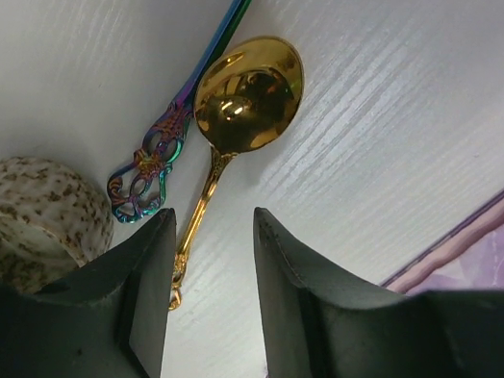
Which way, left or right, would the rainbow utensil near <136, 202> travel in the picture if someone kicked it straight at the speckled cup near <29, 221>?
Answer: left
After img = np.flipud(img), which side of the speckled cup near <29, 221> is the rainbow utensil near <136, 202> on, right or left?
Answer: right
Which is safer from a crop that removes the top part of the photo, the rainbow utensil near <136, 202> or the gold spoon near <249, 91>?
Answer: the rainbow utensil
